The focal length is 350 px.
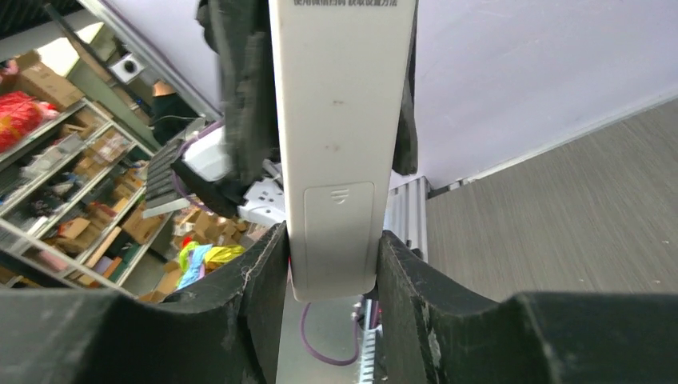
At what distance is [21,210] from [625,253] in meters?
3.93

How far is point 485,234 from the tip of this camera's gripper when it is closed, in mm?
510

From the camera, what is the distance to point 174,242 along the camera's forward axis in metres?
3.39

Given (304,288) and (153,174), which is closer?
(304,288)

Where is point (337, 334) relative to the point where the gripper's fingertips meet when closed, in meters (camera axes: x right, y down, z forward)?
(-0.003, 0.249, 0.503)

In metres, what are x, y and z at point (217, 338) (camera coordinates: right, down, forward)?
(-0.020, 0.023, 0.056)

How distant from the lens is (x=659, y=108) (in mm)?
541

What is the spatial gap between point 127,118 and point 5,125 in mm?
996

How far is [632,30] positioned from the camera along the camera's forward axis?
0.55m

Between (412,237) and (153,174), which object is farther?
(153,174)

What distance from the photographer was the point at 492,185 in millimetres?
655

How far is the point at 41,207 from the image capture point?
300.1 cm

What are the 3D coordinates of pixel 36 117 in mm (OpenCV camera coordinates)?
(-2800, -698, 3144)

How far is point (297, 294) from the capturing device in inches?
5.49

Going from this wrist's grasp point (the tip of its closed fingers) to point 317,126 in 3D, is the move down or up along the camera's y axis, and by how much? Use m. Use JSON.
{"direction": "up", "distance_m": 0.036}

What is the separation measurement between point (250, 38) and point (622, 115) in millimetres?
718

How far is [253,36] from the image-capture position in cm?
14.2

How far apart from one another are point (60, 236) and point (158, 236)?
2.737 feet

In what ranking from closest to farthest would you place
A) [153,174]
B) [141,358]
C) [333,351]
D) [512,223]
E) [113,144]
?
[141,358] → [512,223] → [333,351] → [153,174] → [113,144]

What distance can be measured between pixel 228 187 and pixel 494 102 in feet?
1.68

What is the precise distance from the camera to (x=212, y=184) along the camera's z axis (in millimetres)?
494

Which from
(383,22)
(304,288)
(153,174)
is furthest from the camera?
(153,174)

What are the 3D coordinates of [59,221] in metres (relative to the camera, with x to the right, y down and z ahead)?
(-2.465, 0.245, 2.995)

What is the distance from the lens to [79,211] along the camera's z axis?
316.8cm

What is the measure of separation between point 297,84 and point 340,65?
12 millimetres

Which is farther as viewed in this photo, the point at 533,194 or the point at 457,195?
the point at 457,195

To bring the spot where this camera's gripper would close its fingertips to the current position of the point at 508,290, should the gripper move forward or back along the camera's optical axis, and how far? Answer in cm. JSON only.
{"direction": "forward", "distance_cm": 35.1}
